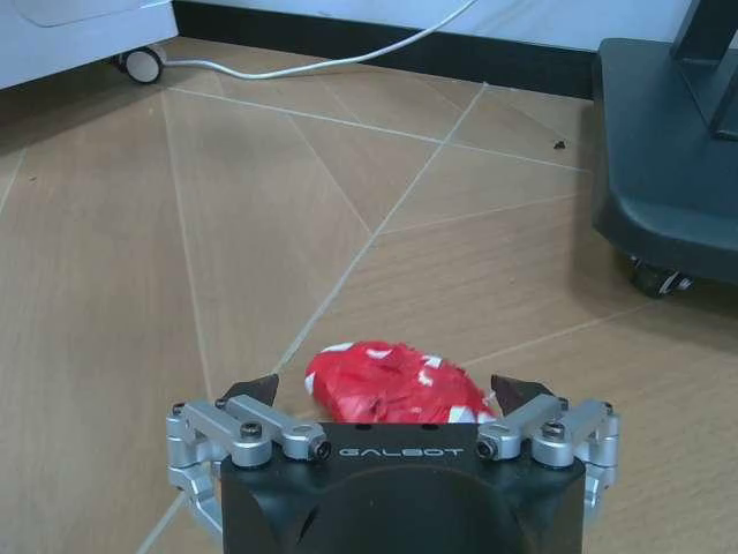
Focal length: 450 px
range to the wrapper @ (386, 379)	21.9 centimeters
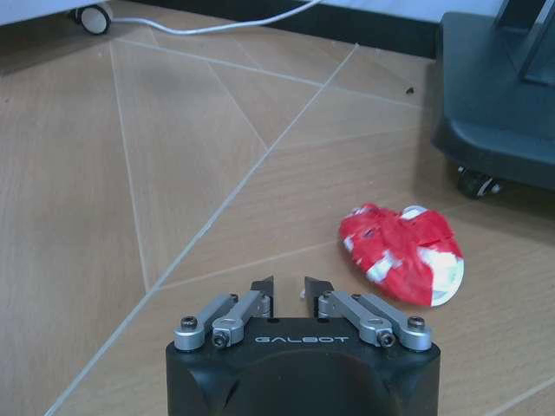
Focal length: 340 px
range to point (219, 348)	12.0 centimeters
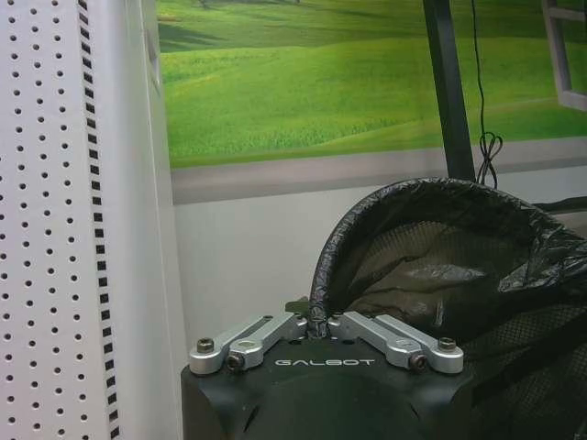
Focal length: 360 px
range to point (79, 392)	28.6 centimeters
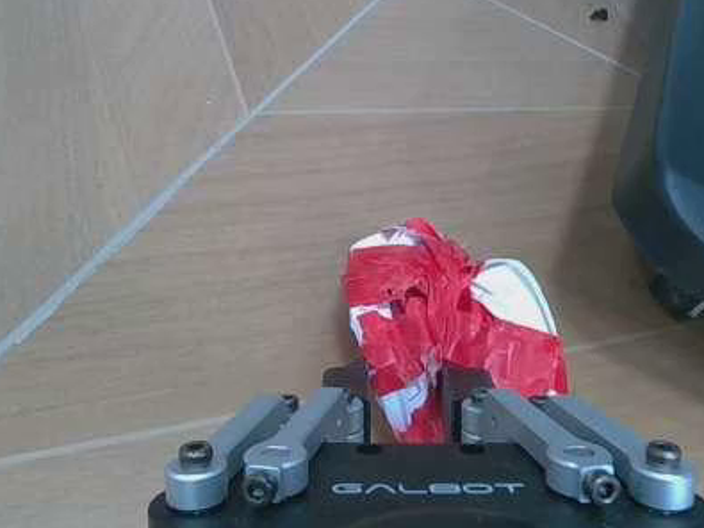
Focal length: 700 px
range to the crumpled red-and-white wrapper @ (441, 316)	21.9 centimeters
